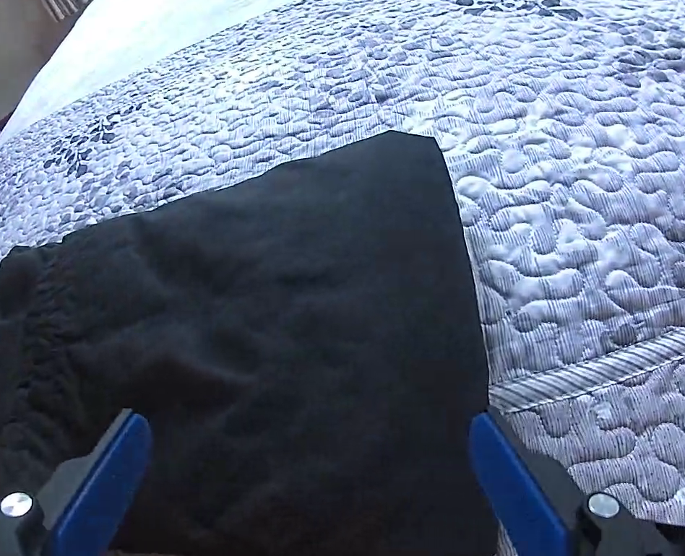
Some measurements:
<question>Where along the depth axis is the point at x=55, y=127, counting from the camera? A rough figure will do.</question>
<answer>65cm</answer>
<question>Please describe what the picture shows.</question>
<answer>A piece of black cloth lies on a pale, patterned quilted cover, with two blue and dark grey gripper fingers visible at the lower edge.</answer>
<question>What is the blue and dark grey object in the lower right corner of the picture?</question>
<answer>It is one of the gripper's fingers.</answer>
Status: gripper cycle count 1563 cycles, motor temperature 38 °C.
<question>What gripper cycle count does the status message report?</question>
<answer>1563 cycles</answer>
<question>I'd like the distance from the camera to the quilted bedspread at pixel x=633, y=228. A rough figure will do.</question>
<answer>23cm</answer>
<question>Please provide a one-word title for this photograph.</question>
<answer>Fabric</answer>
